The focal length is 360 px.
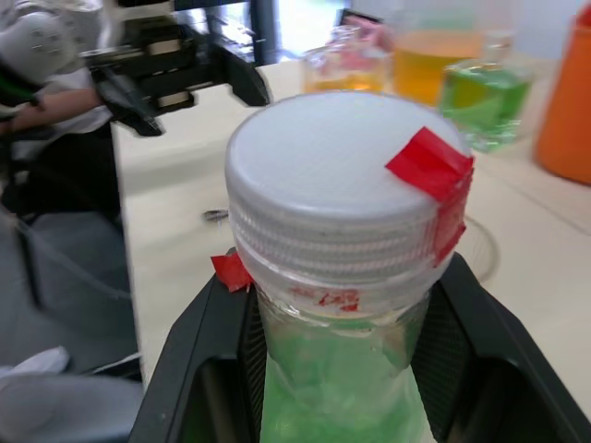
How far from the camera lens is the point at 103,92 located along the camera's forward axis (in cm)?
22.5

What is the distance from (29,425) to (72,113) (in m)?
0.773

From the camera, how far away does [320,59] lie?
40.8 centimetres

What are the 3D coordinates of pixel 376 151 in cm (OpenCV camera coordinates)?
(1.4, -1.1, 6.0)

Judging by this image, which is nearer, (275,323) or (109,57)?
(275,323)

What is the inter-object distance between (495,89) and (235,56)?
31.3cm

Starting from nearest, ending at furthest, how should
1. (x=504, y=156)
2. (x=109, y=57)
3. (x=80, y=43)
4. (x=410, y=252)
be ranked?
1. (x=410, y=252)
2. (x=109, y=57)
3. (x=80, y=43)
4. (x=504, y=156)

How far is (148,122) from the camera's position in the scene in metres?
0.203

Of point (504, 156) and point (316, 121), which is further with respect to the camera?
point (504, 156)

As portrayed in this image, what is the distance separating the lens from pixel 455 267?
70mm

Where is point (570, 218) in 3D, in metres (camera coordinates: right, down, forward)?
(0.268, -0.002, 0.348)

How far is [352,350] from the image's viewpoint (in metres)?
0.067

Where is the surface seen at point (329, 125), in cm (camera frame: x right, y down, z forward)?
(0.6, -1.7, 6.5)

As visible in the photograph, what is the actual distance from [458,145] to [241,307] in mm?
46

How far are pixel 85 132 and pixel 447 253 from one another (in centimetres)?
108.6

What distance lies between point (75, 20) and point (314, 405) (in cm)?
33.2

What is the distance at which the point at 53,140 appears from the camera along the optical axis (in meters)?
0.926

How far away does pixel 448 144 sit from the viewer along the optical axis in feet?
0.199

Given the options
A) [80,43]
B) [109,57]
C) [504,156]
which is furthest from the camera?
[504,156]

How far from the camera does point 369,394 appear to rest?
0.077m

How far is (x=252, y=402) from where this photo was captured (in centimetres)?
6.3

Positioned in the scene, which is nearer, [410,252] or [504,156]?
[410,252]

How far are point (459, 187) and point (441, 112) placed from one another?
0.469m
